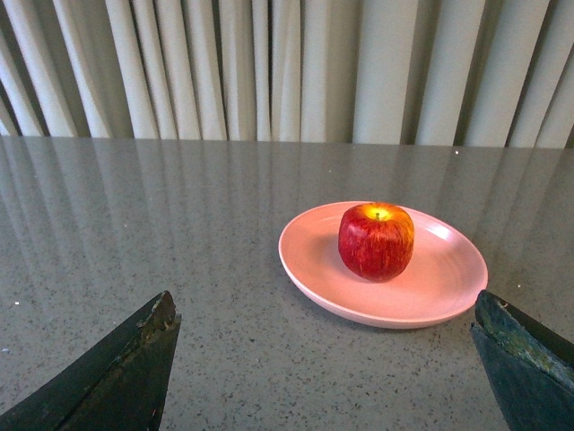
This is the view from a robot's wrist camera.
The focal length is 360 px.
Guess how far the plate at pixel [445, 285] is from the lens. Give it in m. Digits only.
0.332
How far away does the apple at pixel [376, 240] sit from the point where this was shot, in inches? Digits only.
11.9
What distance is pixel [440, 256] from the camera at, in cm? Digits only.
36.9
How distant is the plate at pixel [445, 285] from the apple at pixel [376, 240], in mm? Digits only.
90
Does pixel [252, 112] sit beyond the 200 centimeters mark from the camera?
no
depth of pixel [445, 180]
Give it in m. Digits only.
0.577
